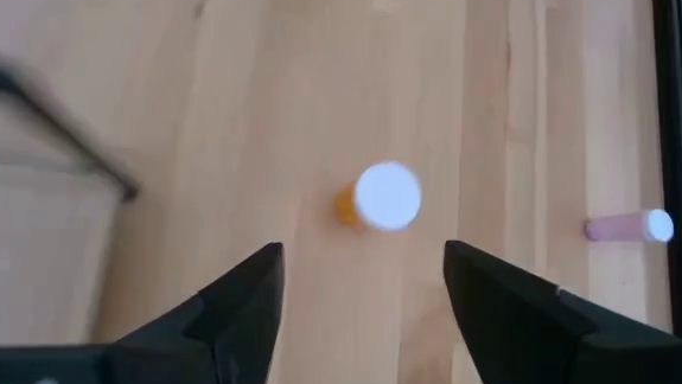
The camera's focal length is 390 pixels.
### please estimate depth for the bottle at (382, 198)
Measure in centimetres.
25.9 centimetres.

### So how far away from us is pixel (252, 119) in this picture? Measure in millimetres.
Approximately 309 millimetres.

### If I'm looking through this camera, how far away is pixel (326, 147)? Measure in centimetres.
It's roughly 32.2 centimetres from the lens.

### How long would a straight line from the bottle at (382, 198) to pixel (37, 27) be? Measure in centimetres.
About 28.1 centimetres apart.

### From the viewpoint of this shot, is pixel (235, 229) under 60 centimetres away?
yes

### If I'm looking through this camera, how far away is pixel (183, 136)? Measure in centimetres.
Its depth is about 29.3 centimetres.

